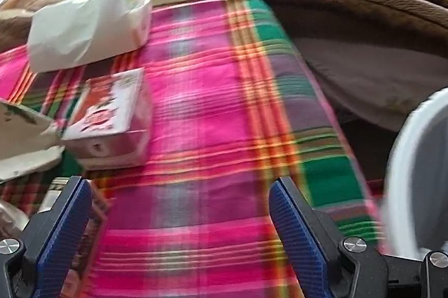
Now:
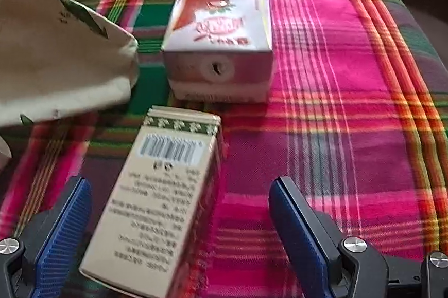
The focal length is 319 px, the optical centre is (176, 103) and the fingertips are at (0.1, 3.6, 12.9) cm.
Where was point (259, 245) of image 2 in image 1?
[129, 262]
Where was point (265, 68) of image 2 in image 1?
[130, 142]
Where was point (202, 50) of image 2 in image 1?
[84, 137]
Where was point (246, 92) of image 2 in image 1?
[125, 160]
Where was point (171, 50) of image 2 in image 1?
[67, 139]
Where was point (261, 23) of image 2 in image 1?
[127, 111]
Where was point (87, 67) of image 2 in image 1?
[27, 148]
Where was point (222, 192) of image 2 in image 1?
[106, 229]
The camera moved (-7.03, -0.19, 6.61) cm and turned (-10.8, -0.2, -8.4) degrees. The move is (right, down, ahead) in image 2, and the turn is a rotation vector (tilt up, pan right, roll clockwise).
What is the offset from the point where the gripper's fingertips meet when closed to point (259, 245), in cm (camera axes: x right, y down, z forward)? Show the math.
Same point in image 1: (129, 262)
Lens distortion: too large to triangulate
Estimated depth ≈ 11.4 cm
Right of the camera ≈ 3.3 cm
Down from the camera ≈ 5.6 cm
Offset = (right, down, depth) − fingertips = (3.3, 5.6, 11.4) − (0.1, 3.6, 12.9) = (3.2, 2.0, -1.5) cm
Between the fingers? maybe
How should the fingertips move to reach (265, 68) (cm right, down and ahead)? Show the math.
Same point in image 1: (130, 142)
Lens distortion: small
With the camera's turn undone = (130, 142) rotated by (10.8, 0.2, 8.4) degrees = (130, 75)
Shift in x = 130 − 265 = -135 px
Pixels from centre = 130 − 176 = -46 px
Depth = (focal length × move right − pixels from centre × move ahead) / shift = (319 × (-7.03) − (-46) × 6.61) / (-135) = (-2242.57 − (-304.06)) / (-135) = -1938.51 / (-135) = 14.4 cm
Right of the camera ≈ 4.2 cm
Down from the camera ≈ -1.7 cm
Offset = (right, down, depth) − fingertips = (4.2, -1.7, 14.4) − (0.1, 3.6, 12.9) = (4.1, -5.3, 1.5) cm
Between the fingers? no
